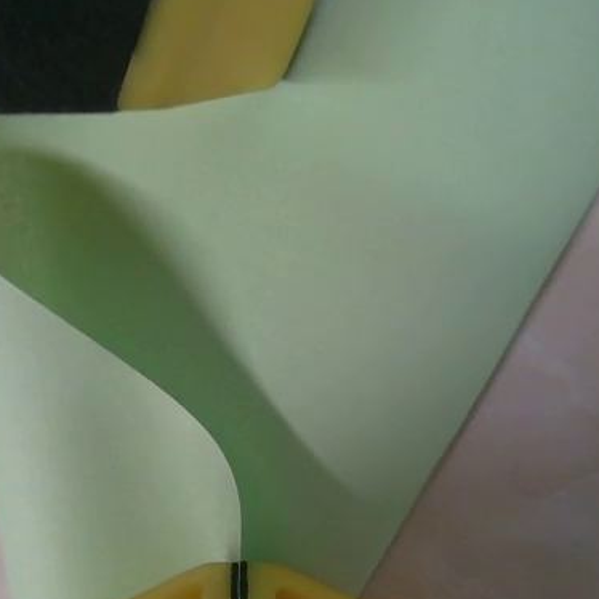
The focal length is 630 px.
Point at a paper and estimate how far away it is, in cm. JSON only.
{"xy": [321, 253], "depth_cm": 9.3}
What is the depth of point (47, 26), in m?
0.06
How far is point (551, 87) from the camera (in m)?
0.08
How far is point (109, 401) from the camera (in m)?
0.11
